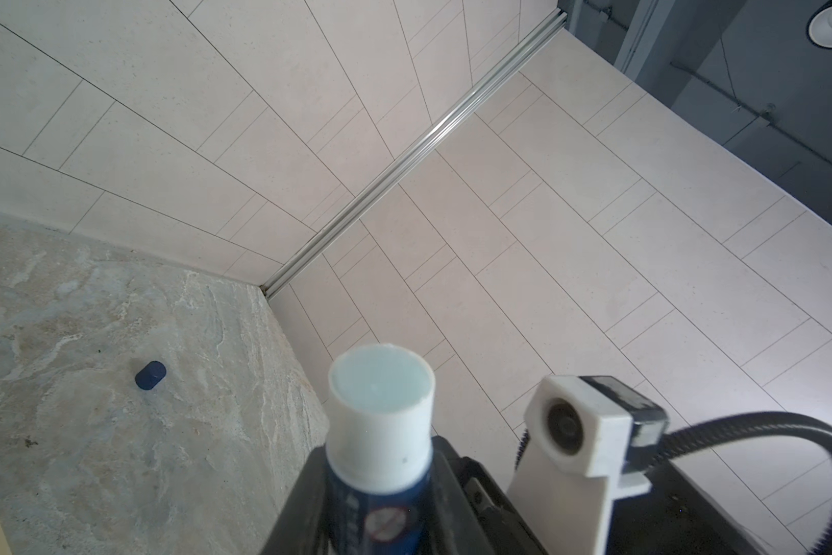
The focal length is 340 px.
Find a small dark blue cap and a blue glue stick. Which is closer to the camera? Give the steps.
Small dark blue cap: pixel (149, 377), depth ≈ 43.2 cm
Blue glue stick: pixel (381, 379), depth ≈ 7.7 cm
Compare the depths: 7.7 < 43.2
Closer: blue glue stick
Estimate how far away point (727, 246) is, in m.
0.630
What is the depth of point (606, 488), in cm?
13.9
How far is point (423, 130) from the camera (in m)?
0.841
